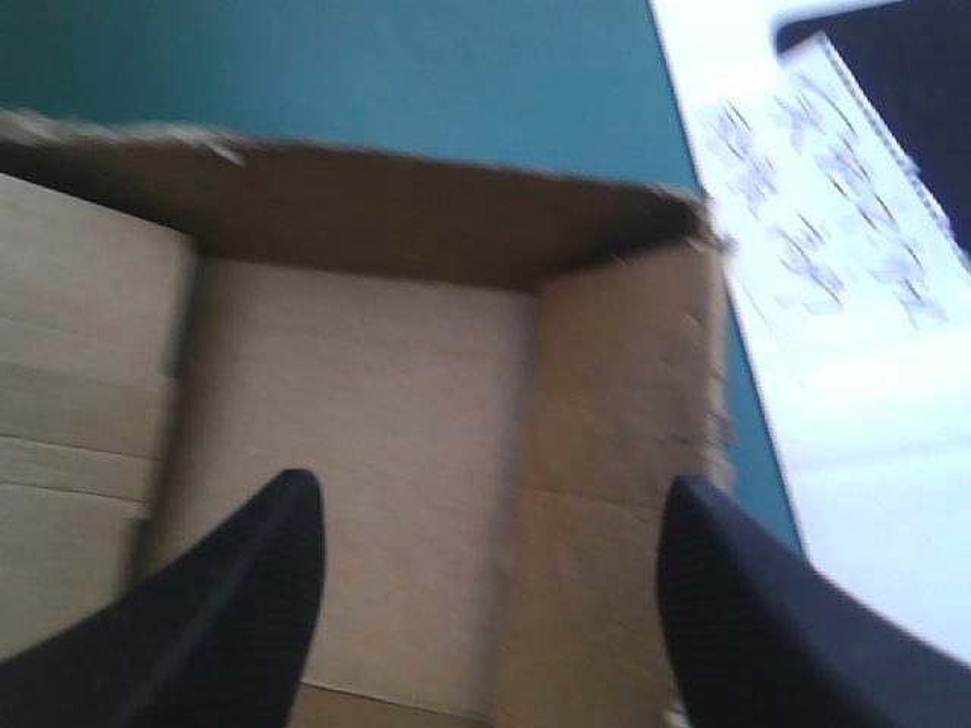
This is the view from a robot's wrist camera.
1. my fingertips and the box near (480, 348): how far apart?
Around 18.8 centimetres, I'd say.
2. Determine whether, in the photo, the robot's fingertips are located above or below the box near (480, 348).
In the photo, the robot's fingertips are below the box near (480, 348).
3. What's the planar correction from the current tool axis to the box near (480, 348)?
It's 0.4 centimetres to the left and 4.3 centimetres down.
